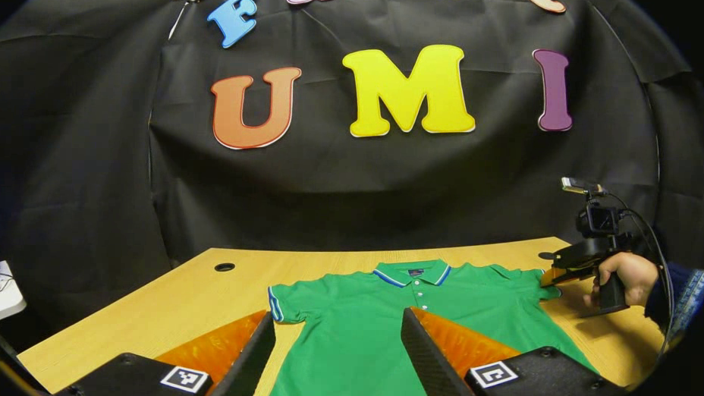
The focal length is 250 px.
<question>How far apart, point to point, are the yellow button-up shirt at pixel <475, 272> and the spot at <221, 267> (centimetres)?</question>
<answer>No yellow button-up shirt visible.</answer>
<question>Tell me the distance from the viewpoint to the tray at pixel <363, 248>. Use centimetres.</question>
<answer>Not in frame.</answer>
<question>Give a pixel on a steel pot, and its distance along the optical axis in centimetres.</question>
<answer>Not found.</answer>
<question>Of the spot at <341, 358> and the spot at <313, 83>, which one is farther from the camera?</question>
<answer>The spot at <313, 83>.</answer>
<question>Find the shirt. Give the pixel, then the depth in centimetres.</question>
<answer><355, 339>, 28.0 cm</answer>
